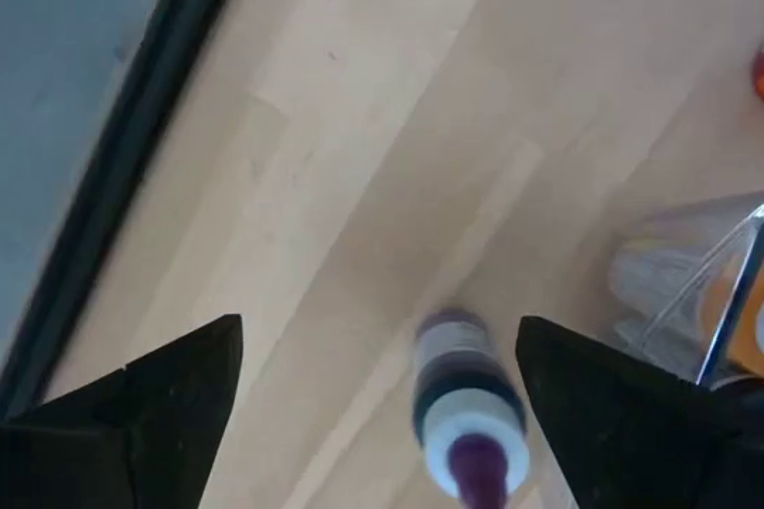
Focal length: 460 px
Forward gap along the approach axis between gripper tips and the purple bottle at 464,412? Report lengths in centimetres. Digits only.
0.8

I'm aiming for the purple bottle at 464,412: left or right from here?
right

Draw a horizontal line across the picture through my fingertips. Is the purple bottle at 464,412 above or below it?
below

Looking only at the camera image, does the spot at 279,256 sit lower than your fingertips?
no

